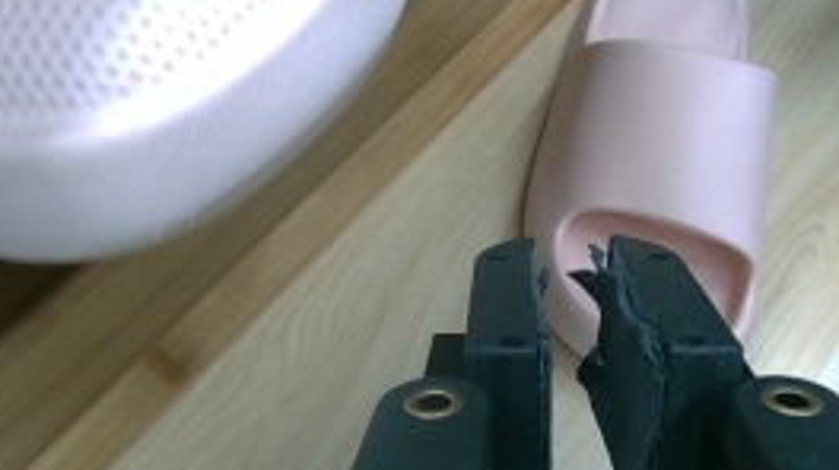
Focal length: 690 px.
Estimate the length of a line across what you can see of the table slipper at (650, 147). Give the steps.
Actual span ~ 10.1 cm
Edge pixels: (543, 137), (770, 160)
Span in the image = sqrt((770 - 543)**2 + (160 - 137)**2) = 228 px
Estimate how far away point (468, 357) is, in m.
0.086
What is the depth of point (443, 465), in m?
0.068
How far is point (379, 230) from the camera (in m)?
0.328
